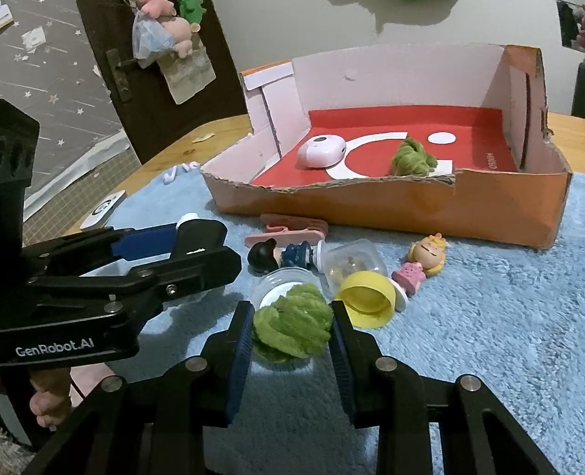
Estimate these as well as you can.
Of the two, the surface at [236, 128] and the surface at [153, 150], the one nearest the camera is the surface at [236, 128].
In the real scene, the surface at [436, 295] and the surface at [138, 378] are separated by 7.4 inches, point to point.
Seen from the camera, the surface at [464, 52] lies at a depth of 8.7 inches.
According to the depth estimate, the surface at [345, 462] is 3.5 inches from the camera.
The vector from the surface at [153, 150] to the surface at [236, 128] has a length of 32.2 inches.
